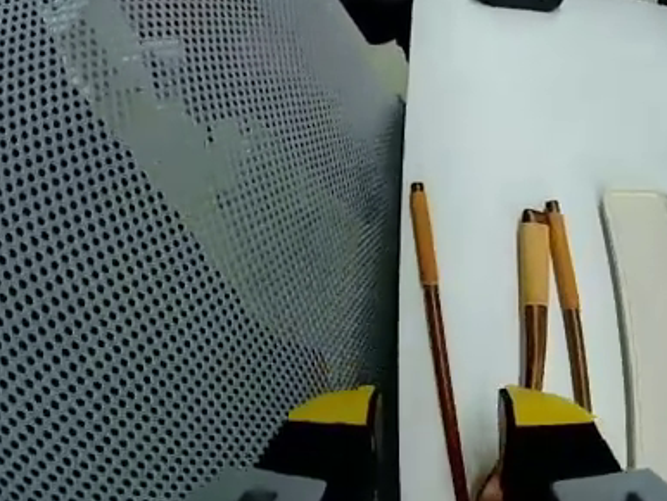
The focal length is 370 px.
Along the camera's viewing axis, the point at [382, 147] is 22.7 centimetres out.
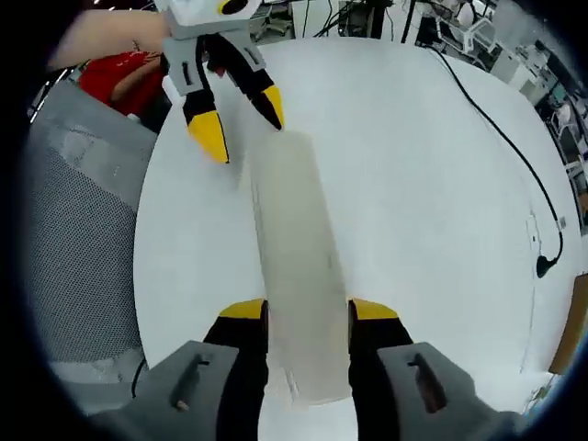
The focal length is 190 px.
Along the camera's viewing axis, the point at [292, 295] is 14.2 centimetres out.
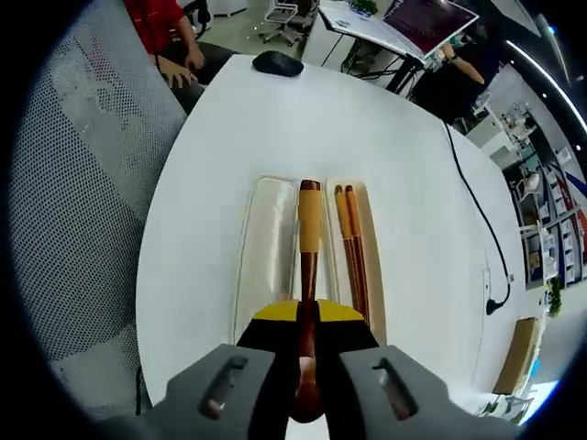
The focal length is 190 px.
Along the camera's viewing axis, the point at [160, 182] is 17.9 centimetres out.
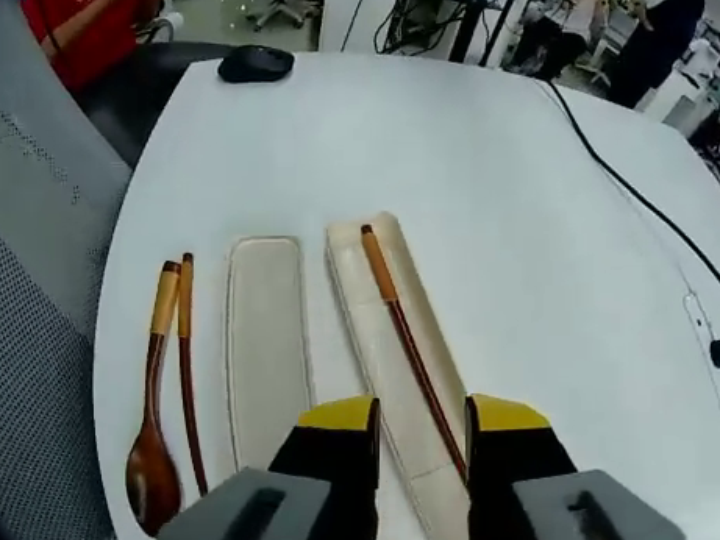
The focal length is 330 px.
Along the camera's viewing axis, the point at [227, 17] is 227.0 centimetres out.
